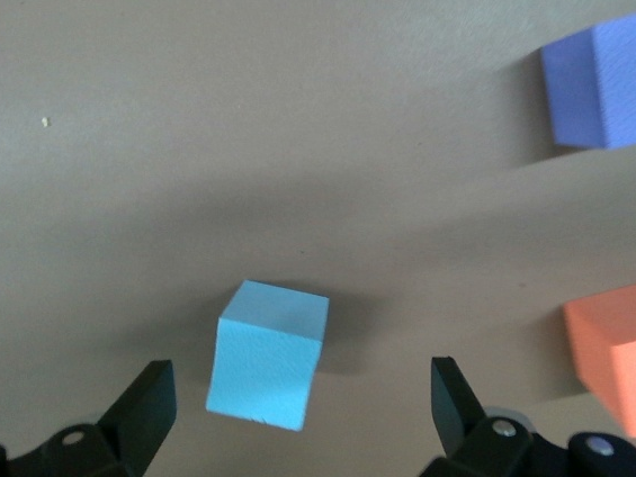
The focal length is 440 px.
### An arrow drawn on the photo from the orange block at 628,333 to the blue block at 270,330 points which way horizontally, right or left? Answer in JSON.
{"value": "left"}

### Which is horizontally closer to the image's right edge, the orange block at 628,333 or the blue block at 270,330? Answer in JSON.
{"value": "the orange block"}

